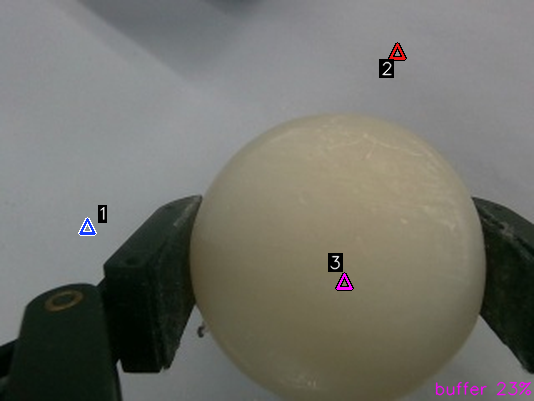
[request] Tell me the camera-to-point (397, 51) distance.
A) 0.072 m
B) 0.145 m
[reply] B
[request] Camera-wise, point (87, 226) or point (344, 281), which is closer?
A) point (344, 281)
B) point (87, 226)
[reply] A
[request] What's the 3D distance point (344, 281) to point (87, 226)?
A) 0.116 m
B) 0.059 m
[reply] A
